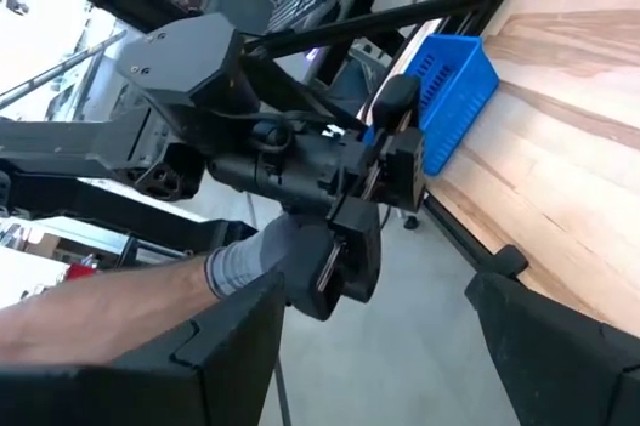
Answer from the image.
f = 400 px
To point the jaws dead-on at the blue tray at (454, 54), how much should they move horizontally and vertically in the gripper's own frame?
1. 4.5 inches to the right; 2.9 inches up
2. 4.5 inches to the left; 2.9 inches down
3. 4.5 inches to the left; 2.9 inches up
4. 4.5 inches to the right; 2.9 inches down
1
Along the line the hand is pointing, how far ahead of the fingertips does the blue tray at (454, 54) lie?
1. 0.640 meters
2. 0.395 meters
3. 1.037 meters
2
